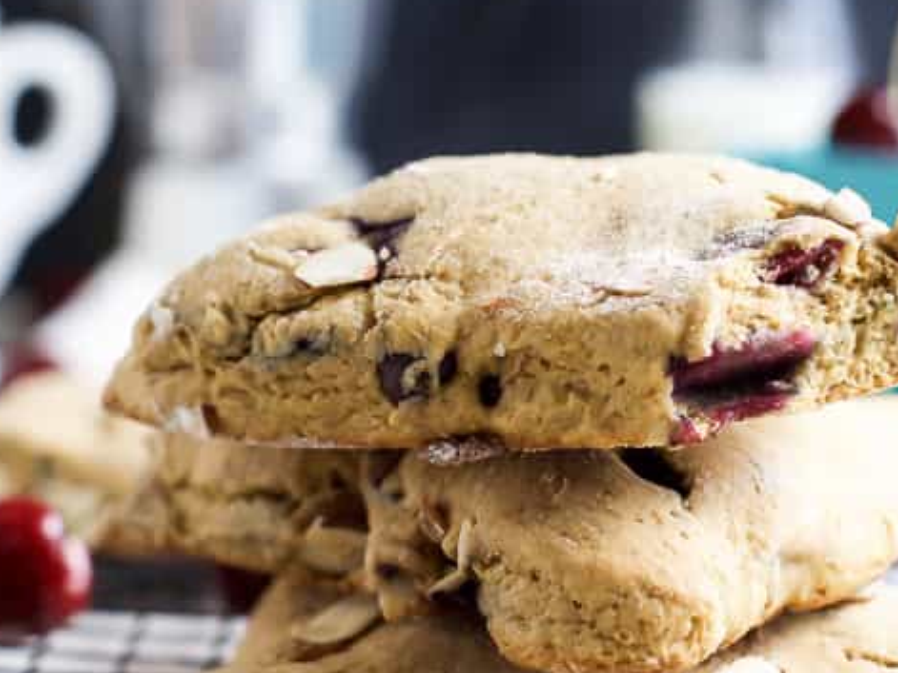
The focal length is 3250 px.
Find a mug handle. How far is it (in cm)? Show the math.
Position in the image: (63, 132)
Edge pixels: (0, 285), (63, 25)
Size in pixels = sqrt((63 - 0)^2 + (285 - 25)^2) = 268 px
Physical size: about 5.4 cm
Distance = focal length * physical size / size in pixels = 3250 * 5.4 / 268 = 65.5 cm
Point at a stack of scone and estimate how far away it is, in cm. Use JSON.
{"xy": [571, 509], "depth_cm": 39.7}
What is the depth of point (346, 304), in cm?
40.6
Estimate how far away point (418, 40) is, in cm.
81.0
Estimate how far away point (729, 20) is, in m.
0.734
